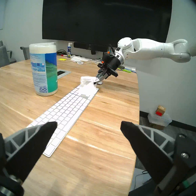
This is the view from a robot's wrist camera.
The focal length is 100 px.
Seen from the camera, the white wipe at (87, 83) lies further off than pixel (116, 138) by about 21.8 centimeters.
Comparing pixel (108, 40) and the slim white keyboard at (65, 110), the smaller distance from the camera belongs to the slim white keyboard at (65, 110).
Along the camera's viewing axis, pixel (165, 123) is 137.3 centimeters out.
